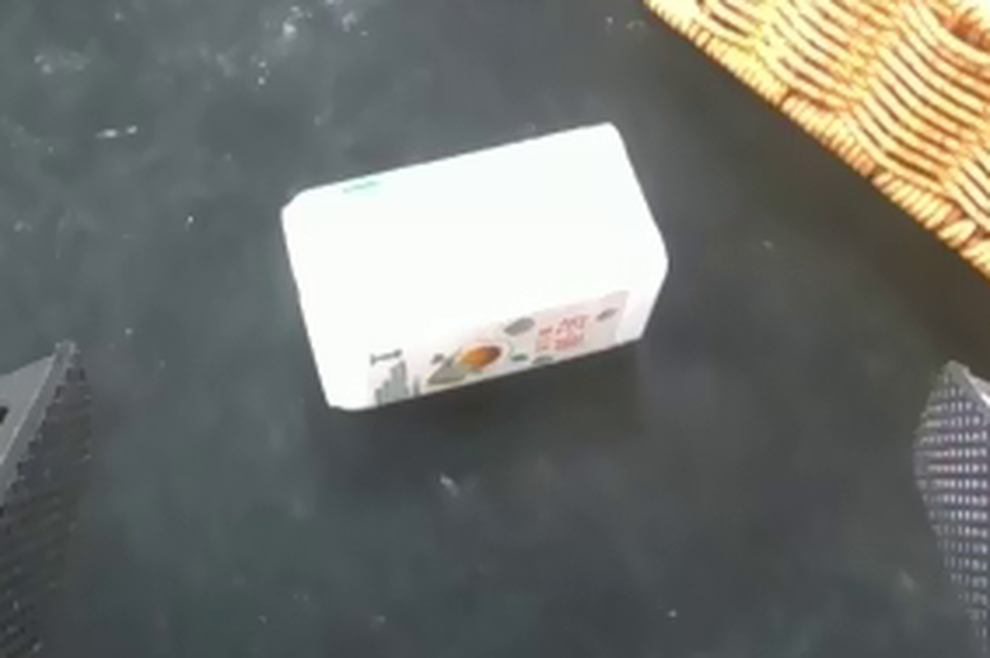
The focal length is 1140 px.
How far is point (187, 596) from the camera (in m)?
0.264
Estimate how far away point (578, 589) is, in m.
0.268
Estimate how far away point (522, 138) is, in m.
0.312
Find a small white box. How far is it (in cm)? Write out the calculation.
Location: (477, 264)
Edges: (305, 308), (652, 224)
Span in the image = √((652 − 305)² + (308 − 224)²) = 357 px
Actual span ≈ 8.1 cm
Depth = focal length × actual span ÷ span in the image = 1140 × 8.1 ÷ 357 = 25.9 cm
